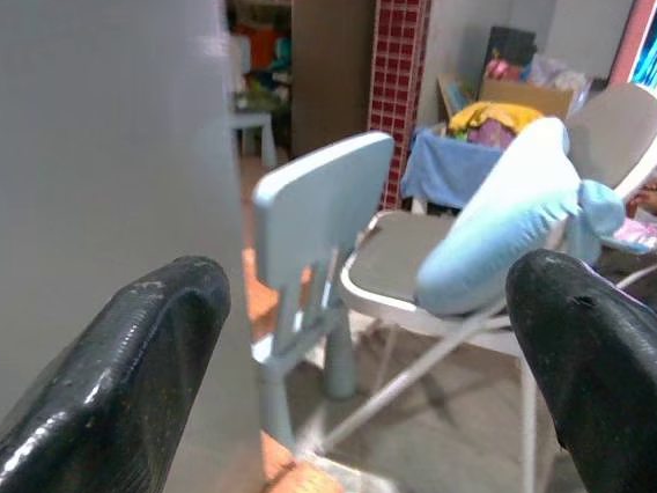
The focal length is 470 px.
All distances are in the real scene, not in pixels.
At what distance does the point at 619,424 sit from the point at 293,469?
2.489 feet

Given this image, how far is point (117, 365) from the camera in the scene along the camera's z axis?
62mm

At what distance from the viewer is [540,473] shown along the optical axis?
3.065 ft

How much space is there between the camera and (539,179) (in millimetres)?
648

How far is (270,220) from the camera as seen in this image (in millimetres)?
626

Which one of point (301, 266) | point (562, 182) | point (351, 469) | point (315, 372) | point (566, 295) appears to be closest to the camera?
point (566, 295)

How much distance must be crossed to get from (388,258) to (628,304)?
0.824 m

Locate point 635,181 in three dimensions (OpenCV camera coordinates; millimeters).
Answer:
(388, -83, 586)

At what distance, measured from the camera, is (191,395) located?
84mm

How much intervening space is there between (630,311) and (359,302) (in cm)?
74.4

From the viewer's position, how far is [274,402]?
2.813 ft

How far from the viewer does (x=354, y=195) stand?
0.834 metres

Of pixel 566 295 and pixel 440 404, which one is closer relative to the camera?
pixel 566 295

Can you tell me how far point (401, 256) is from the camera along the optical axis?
901mm

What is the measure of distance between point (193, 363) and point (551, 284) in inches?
2.65

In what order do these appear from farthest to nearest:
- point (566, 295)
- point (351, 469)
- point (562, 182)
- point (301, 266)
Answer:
point (351, 469) → point (301, 266) → point (562, 182) → point (566, 295)

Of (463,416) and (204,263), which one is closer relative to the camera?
(204,263)

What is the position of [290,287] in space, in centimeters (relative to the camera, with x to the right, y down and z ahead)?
(-6.1, 6.7, 76.4)

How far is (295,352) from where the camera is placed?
864mm

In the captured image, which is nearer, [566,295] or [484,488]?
[566,295]

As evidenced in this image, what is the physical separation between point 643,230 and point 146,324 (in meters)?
1.463

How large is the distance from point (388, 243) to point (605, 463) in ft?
2.876

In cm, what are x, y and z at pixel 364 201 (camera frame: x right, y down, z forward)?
(6.8, -8.3, 87.8)
